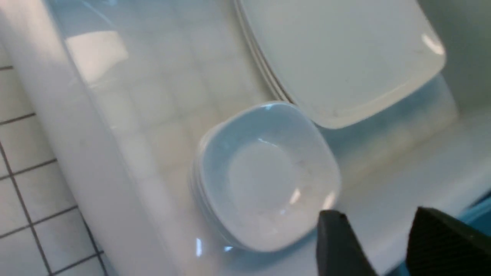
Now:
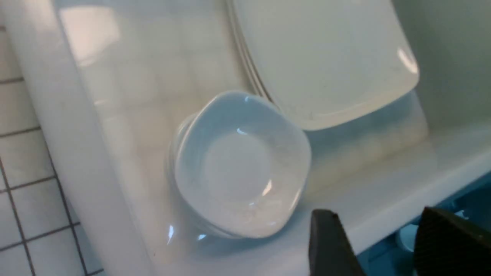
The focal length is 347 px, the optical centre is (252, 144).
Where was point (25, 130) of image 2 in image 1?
[42, 163]
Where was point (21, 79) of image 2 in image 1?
[33, 114]
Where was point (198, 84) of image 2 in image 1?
[213, 94]
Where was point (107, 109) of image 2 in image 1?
[123, 132]
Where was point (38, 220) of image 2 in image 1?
[66, 254]
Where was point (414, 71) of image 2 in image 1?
[440, 53]
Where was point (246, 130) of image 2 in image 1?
[268, 138]
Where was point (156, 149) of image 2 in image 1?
[177, 167]
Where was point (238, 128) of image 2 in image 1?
[259, 138]
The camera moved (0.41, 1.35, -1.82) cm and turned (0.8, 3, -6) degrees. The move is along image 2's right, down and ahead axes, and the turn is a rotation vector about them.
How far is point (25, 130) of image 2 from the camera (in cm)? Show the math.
Same point in image 1: (42, 163)
Lens distortion: small
With the camera's turn undone = (42, 163) rotated by (-0.8, -3, 6) degrees = (15, 145)
Parallax in y = 145 - 130 = 15 px
Pixels from centre = 145 - 144 = 1 px
Depth = (focal length × move down - pixels from centre × move ahead) / parallax = (347 × 1.35 - 1 × (-1.82)) / 15 = (468.45 - (-1.82)) / 15 = 470.27 / 15 = 31.4 cm
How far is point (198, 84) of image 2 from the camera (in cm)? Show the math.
Same point in image 1: (213, 94)
Lens distortion: small
With the camera's turn undone = (213, 94) rotated by (-0.8, -3, 6) degrees = (200, 94)
Parallax in y = 94 - 84 = 10 px
Pixels from centre = 94 - 144 = -50 px
Depth = (focal length × move down - pixels from centre × move ahead) / parallax = (347 × 1.35 - (-50) × (-1.82)) / 10 = (468.45 - 91) / 10 = 377.45 / 10 = 37.7 cm
